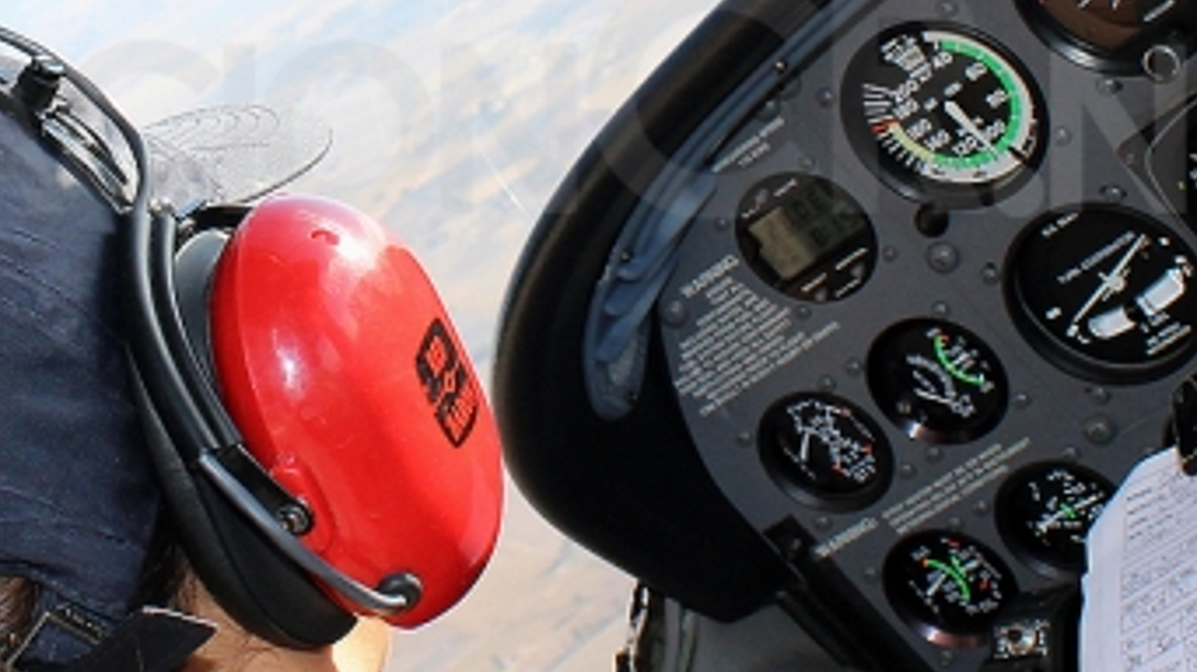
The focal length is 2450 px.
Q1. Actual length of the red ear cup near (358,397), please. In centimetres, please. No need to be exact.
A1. 10 centimetres

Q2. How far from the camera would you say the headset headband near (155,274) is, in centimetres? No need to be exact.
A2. 54 centimetres

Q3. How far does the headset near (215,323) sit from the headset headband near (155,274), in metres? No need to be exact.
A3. 0.03 metres

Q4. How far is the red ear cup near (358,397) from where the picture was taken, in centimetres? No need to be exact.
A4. 56 centimetres

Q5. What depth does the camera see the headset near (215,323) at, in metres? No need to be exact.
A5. 0.56 metres

